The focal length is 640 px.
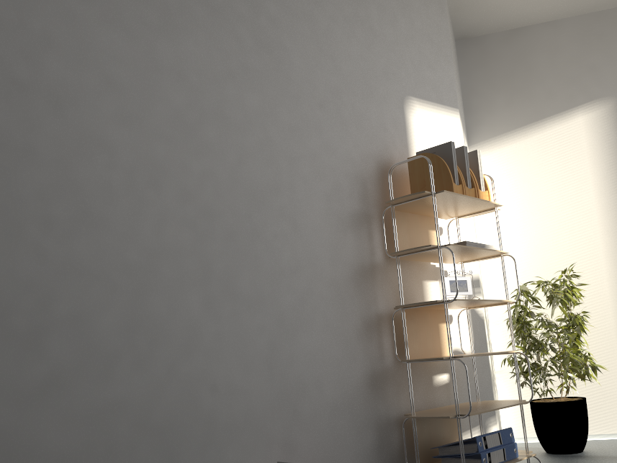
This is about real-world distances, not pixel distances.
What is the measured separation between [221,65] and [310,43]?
61 cm

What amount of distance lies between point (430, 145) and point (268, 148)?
4.23 ft

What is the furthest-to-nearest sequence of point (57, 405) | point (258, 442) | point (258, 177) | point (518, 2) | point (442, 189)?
point (518, 2) → point (442, 189) → point (258, 177) → point (258, 442) → point (57, 405)

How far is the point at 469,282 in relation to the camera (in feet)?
10.3

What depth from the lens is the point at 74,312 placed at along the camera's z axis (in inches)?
78.6

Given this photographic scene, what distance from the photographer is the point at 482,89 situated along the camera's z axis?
189 inches

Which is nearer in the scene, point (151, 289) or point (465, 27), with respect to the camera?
point (151, 289)

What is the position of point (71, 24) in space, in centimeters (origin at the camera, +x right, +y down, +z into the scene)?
(-79, -70, 219)

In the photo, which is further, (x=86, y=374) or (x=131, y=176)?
(x=131, y=176)

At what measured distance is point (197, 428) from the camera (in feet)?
7.29

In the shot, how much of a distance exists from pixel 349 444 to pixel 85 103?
5.68 feet

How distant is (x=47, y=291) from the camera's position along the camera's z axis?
1.95 m

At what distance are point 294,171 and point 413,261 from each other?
2.97 ft

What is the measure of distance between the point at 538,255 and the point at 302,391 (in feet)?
8.32

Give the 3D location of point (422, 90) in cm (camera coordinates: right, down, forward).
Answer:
(67, -82, 374)

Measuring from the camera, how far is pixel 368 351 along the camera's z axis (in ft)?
9.67

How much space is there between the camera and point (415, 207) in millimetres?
3152

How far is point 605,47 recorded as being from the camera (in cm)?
456

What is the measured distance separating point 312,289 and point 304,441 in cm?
63

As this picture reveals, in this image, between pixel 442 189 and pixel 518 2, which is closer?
pixel 442 189

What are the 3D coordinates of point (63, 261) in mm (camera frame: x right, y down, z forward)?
(-760, 92, 2005)

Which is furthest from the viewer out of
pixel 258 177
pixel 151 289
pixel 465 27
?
pixel 465 27

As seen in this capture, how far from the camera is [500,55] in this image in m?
4.79
